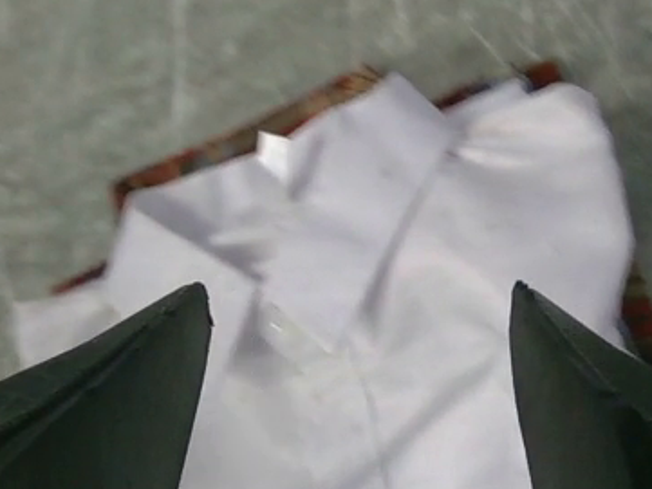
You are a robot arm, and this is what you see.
Weighing the spot at (542, 479) against the spot at (13, 85) for camera distance, the nearer is the spot at (542, 479).
From where the picture was taken, the spot at (546, 430) is about 112 millimetres away.
From the lens, the spot at (158, 197) is about 345 millimetres away.
The depth at the spot at (605, 233) is 269 millimetres.
From where the picture was taken, the spot at (215, 428) is about 329 millimetres away.
The spot at (60, 462) sits 85 millimetres from the camera.
